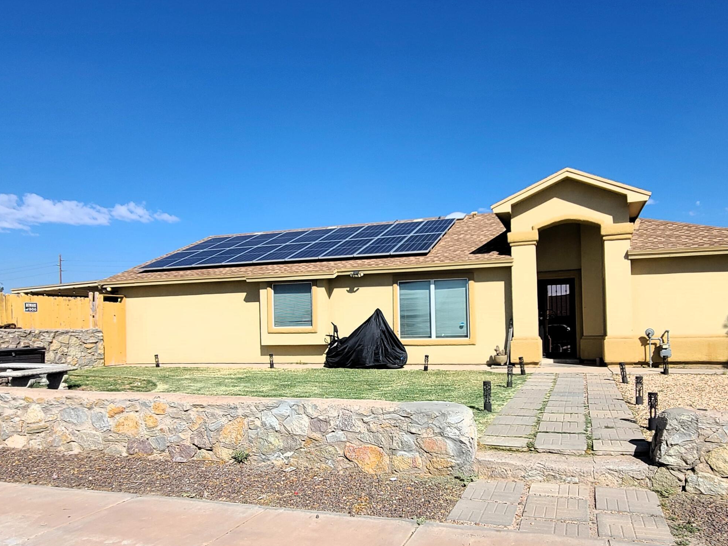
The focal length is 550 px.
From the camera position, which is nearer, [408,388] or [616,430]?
[616,430]

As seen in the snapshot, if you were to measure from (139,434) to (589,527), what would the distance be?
16.5 feet

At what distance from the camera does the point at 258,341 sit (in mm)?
17340

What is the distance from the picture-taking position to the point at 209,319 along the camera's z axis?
710 inches

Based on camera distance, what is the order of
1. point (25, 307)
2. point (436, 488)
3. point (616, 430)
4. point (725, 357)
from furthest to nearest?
point (25, 307)
point (725, 357)
point (616, 430)
point (436, 488)

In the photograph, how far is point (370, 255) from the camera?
55.0ft

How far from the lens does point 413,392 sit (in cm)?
972

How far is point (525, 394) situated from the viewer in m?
9.54

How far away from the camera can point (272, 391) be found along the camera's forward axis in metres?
10.3

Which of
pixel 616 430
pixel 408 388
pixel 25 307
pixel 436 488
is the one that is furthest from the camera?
pixel 25 307

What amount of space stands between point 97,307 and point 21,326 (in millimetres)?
2133

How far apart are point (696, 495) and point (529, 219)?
35.9ft

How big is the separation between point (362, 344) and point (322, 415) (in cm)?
944

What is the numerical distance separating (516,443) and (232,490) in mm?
2980

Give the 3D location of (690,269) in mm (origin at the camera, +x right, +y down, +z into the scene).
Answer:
(8397, -67, 13690)

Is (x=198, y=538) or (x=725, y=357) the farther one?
(x=725, y=357)

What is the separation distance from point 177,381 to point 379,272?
6087 millimetres

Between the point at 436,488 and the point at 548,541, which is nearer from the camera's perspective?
the point at 548,541

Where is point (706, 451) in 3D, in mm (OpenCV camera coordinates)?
(3003, 1566, 4509)

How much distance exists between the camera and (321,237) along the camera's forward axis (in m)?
20.8

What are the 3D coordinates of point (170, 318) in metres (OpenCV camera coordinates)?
(-6.28, 1.56, 18.52)

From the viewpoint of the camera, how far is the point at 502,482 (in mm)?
5106

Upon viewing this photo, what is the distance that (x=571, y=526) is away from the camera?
401 centimetres
